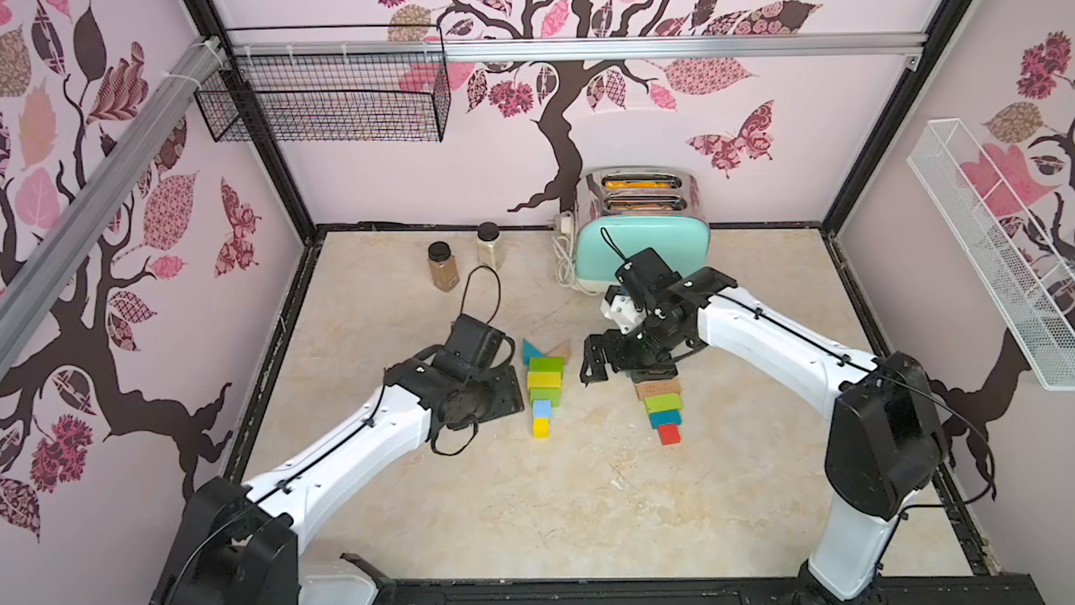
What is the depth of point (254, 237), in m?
1.06
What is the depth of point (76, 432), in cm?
66.2
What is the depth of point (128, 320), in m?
0.75
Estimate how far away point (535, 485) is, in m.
0.88
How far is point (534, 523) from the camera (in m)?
0.84
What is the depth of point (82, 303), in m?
0.68
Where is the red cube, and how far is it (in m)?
(669, 434), 0.927 m
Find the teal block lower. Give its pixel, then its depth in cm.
(659, 418), 94.3 cm
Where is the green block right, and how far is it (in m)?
(653, 402), 0.960 m
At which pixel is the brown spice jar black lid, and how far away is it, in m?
(446, 278), 1.096 m
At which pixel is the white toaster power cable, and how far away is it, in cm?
(566, 267), 108.1 cm
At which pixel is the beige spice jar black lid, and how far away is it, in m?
(490, 240), 1.096 m
